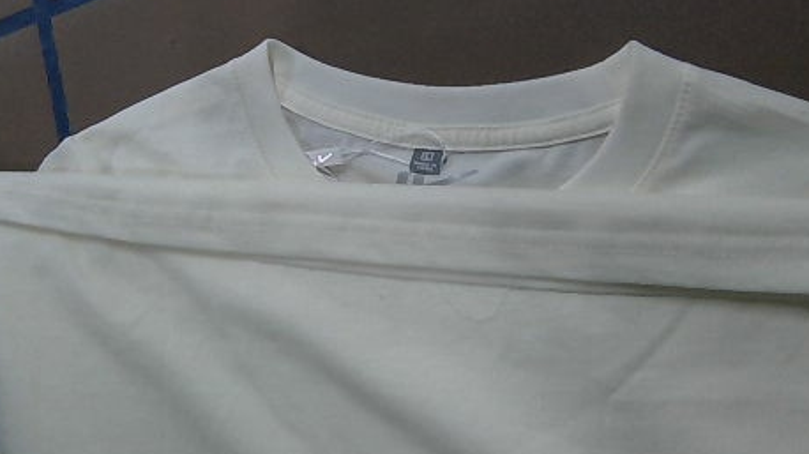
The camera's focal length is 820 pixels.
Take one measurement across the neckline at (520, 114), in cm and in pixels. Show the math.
True size: about 19.2 cm
Edges: (247, 113), (678, 115)
Apparent size = sqrt((678 - 247)^2 + (115 - 113)^2) = 431 px
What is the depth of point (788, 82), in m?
0.308
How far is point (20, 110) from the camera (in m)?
0.459
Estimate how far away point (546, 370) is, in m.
0.343
